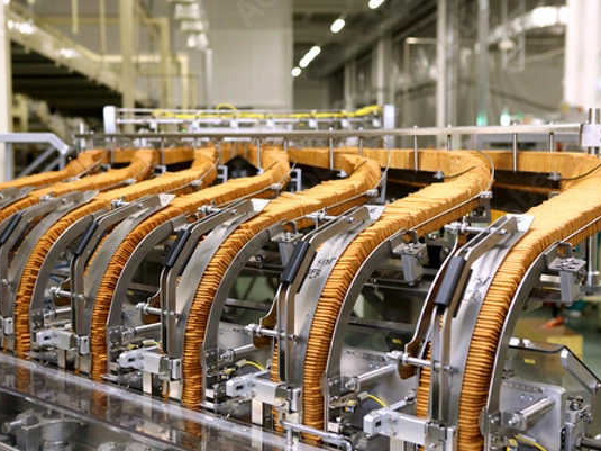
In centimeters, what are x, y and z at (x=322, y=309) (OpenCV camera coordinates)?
(6, 21, 185)

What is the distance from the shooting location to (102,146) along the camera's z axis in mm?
5004

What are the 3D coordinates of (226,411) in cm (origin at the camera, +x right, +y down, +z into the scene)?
(-21, 51, 209)

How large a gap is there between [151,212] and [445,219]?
1004 mm

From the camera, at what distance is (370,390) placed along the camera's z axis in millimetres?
1989

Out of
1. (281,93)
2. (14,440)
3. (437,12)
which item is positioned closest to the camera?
(14,440)

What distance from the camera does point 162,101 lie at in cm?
740

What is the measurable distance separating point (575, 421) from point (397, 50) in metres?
7.41

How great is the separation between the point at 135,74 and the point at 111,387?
5.79 metres

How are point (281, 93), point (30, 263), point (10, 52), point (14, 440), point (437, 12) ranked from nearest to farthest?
point (14, 440) < point (30, 263) < point (10, 52) < point (281, 93) < point (437, 12)

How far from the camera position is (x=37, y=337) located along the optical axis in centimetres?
255

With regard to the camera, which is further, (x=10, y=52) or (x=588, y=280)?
(x=10, y=52)

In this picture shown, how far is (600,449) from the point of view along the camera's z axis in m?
1.62

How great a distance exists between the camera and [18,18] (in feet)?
20.8

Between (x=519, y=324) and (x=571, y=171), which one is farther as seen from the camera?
(x=519, y=324)

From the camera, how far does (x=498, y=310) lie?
1.56 metres

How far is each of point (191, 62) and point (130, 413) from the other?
19.1 ft

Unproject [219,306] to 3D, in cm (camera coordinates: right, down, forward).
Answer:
(-23, 23, 212)

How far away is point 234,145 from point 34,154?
13.1ft

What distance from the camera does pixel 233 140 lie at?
14.2ft

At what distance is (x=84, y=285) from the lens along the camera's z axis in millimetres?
2433

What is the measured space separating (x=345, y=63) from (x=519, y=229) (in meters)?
6.22

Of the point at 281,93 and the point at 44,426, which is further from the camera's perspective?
the point at 281,93
